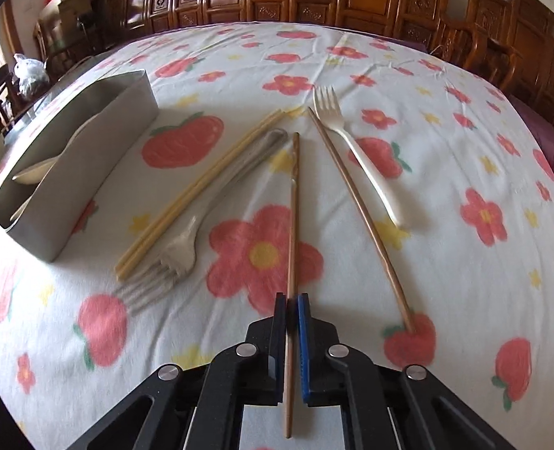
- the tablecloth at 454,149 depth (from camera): 7.7 inches.
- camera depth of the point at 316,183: 6.7 inches.
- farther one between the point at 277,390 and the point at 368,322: The point at 368,322.
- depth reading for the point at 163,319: 4.8 inches.
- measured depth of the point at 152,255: 5.7 inches.
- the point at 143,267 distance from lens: 5.5 inches.
